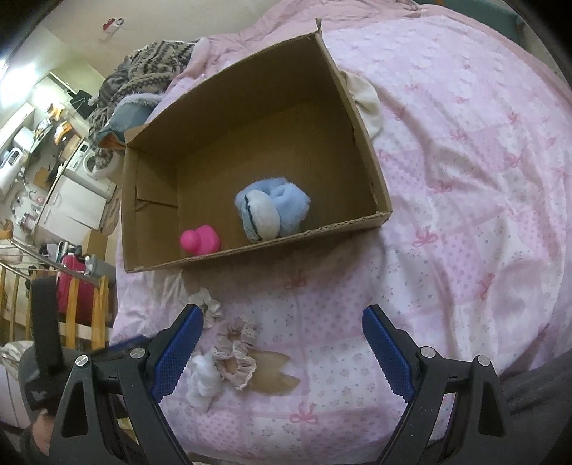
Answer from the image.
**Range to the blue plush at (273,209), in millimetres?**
178 millimetres.

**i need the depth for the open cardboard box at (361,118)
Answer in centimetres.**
12.3 centimetres.

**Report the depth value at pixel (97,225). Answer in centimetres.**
194.7 centimetres.

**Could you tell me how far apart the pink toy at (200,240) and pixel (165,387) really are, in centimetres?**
22.0 centimetres.

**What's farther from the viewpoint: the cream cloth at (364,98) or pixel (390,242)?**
The cream cloth at (364,98).

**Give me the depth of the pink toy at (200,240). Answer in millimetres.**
266 millimetres.

